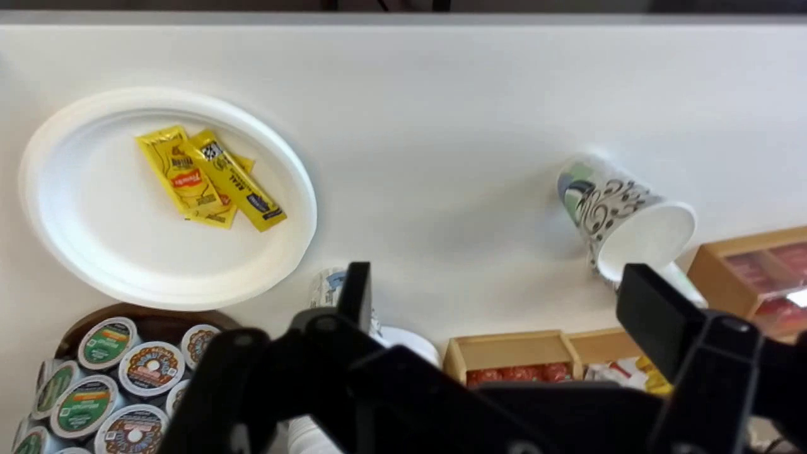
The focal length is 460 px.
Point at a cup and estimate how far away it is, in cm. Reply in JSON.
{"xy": [634, 224], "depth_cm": 37.7}
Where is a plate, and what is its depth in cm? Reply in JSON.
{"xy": [166, 262], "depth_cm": 43.8}
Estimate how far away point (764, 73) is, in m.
0.444
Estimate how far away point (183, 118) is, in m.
0.356
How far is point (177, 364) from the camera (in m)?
0.413
